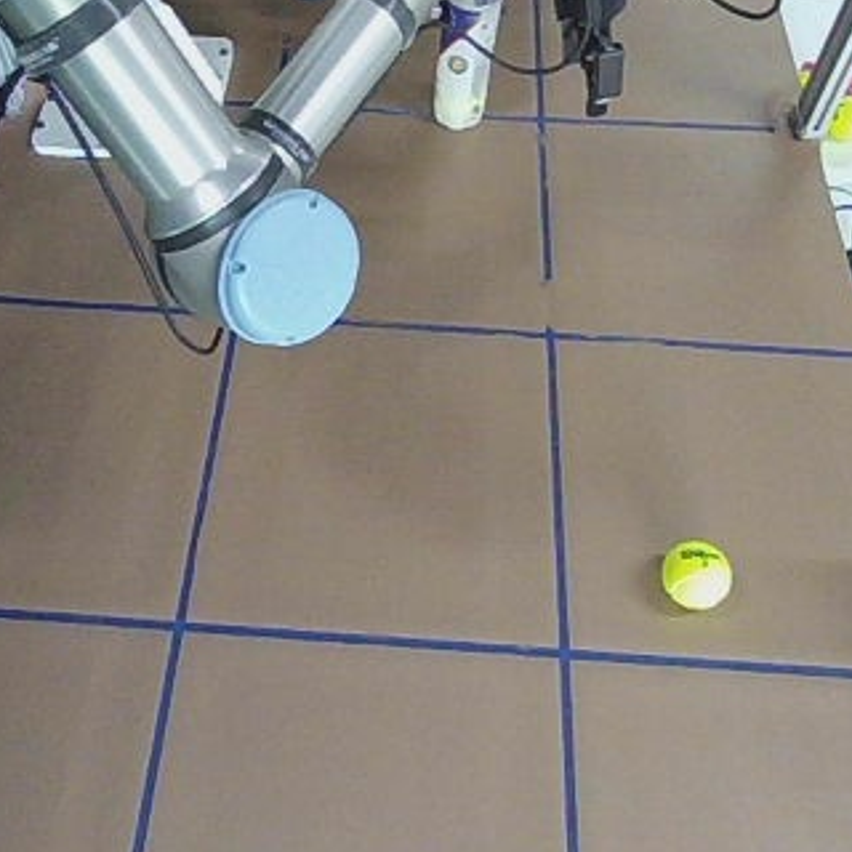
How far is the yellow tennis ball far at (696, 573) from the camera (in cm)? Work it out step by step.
Edge pixels: (661, 573), (730, 573)
Physical size ≈ 6.8 cm
Size in the image = 730 - 661 = 69 px
Focal length ≈ 980 px
Depth = focal length × physical size / size in the image = 980 × 6.8 / 69 = 96.6 cm
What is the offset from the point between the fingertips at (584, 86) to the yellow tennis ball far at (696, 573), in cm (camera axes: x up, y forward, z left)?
-52.3, -10.9, -8.9
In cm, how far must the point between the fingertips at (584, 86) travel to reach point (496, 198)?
28.6
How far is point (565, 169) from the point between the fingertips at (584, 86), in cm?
29.9
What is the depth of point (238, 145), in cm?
70.8
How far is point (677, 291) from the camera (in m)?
1.28
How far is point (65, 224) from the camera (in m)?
1.34
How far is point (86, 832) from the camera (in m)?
0.91
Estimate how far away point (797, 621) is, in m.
1.03
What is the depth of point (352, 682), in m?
0.99
